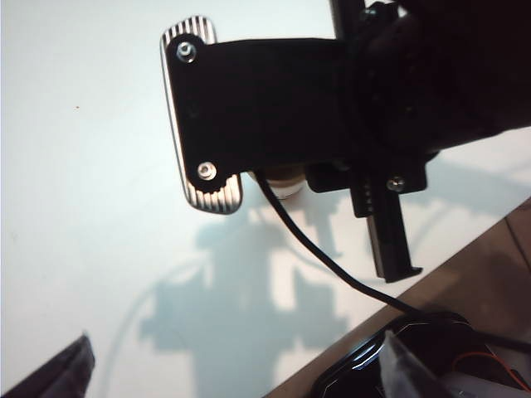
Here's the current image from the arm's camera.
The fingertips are 303 mm off the table.
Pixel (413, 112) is 272 mm above the table.
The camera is 403 mm above the table.
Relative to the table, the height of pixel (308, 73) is 263 mm.
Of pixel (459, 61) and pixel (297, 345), pixel (459, 61) is higher.
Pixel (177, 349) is 0 mm above the table.
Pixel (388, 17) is 252 mm above the table.
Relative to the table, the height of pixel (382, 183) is 227 mm.
